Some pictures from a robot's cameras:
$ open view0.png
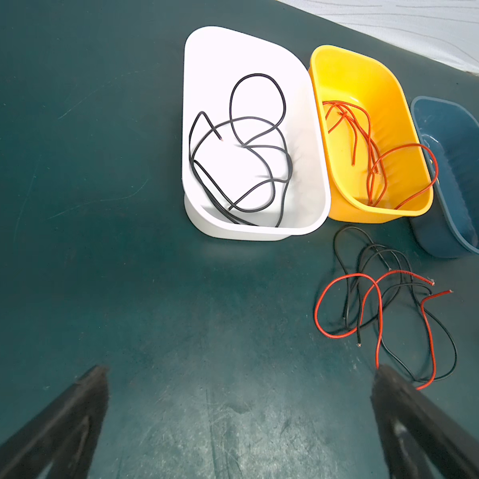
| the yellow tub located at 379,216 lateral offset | 17.8 cm to the right |
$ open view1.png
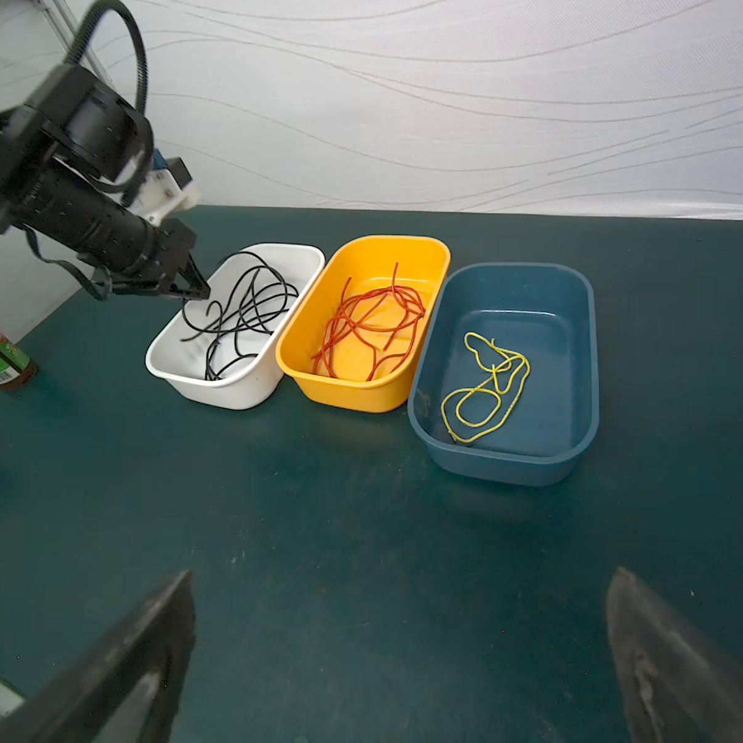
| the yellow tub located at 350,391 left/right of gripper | Left |
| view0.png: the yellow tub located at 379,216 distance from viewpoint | 33.0 cm |
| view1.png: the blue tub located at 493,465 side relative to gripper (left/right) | Right |
